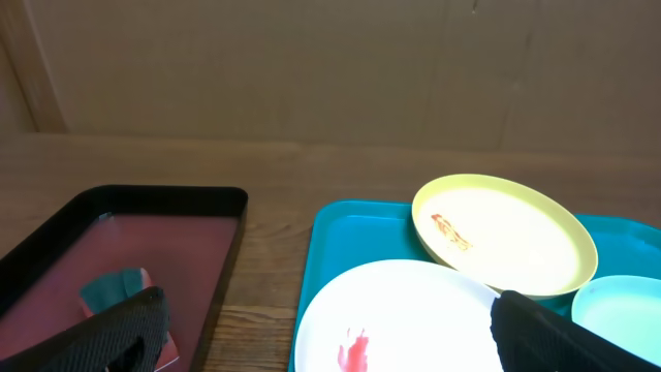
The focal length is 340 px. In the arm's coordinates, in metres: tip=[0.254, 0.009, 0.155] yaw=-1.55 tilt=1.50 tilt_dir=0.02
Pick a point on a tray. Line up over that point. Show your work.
Tray: pixel (364, 230)
Spot straight below the gripper: below the picture
Error right in the picture ≈ 0.046 m
Error up in the picture ≈ 0.250 m
Picture right, in the arm's axes = (cos(yaw), sin(yaw)) = (cos(-1.55), sin(-1.55)) = (0.021, -1.000)
Picture up, in the arm's axes = (-sin(yaw), cos(yaw)) = (1.000, 0.021)
Move = error right * picture right + error up * picture up = 0.046 * (0.021, -1.000) + 0.250 * (1.000, 0.021) = (0.251, -0.041) m
Goal = tip + move = (0.254, 0.009) + (0.251, -0.041) = (0.505, -0.032) m
Distance to move = sqrt(0.251^2 + (-0.041)^2) = 0.254 m
Lined up before the move (within 0.02 m)? 0.254 >= 0.02, so no
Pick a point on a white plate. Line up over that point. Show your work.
White plate: pixel (403, 309)
Spot straight below the gripper: below the picture
Error right in the picture ≈ 0.071 m
Error up in the picture ≈ 0.133 m
Picture right, in the arm's axes = (cos(yaw), sin(yaw)) = (cos(-1.55), sin(-1.55)) = (0.021, -1.000)
Picture up, in the arm's axes = (-sin(yaw), cos(yaw)) = (1.000, 0.021)
Move = error right * picture right + error up * picture up = 0.071 * (0.021, -1.000) + 0.133 * (1.000, 0.021) = (0.134, -0.068) m
Goal = tip + move = (0.254, 0.009) + (0.134, -0.068) = (0.388, -0.059) m
Distance to move = sqrt(0.134^2 + (-0.068)^2) = 0.150 m
Lined up before the move (within 0.02 m)? 0.150 >= 0.02, so no
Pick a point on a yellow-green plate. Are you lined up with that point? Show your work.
Yellow-green plate: pixel (497, 230)
Spot straight below the gripper: below the picture
Error right in the picture ≈ 0.201 m
Error up in the picture ≈ 0.246 m
Picture right, in the arm's axes = (cos(yaw), sin(yaw)) = (cos(-1.55), sin(-1.55)) = (0.021, -1.000)
Picture up, in the arm's axes = (-sin(yaw), cos(yaw)) = (1.000, 0.021)
Move = error right * picture right + error up * picture up = 0.201 * (0.021, -1.000) + 0.246 * (1.000, 0.021) = (0.250, -0.196) m
Goal = tip + move = (0.254, 0.009) + (0.250, -0.196) = (0.504, -0.187) m
Distance to move = sqrt(0.250^2 + (-0.196)^2) = 0.318 m
Lined up (within 0.02 m)? 0.318 >= 0.02, so no
